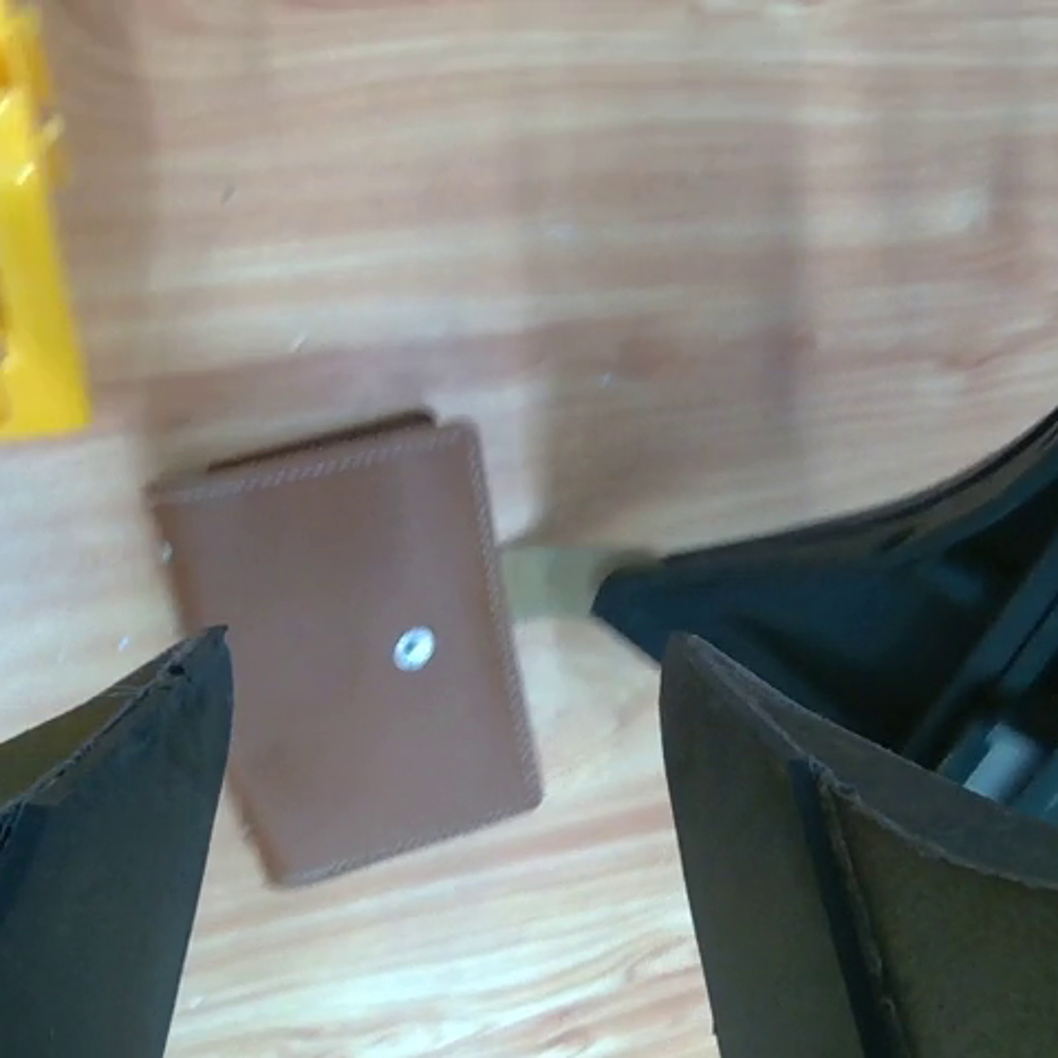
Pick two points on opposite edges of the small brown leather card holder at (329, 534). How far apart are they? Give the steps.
True span ≈ 10.6 cm
Edge pixels: (307, 443), (411, 847)
Span in pixels = √((411 - 307)² + (847 - 443)²) = 417 px
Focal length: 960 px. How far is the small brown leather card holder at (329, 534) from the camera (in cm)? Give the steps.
Distance = focal length · true span / span in pixels = 960 · 10.6 / 417 = 24.4 cm
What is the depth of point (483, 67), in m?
0.233
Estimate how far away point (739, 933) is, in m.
0.108
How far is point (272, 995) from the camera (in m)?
0.260
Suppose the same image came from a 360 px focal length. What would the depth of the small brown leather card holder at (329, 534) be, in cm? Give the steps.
Distance = focal length · true span / span in pixels = 360 · 10.6 / 417 = 9.2 cm
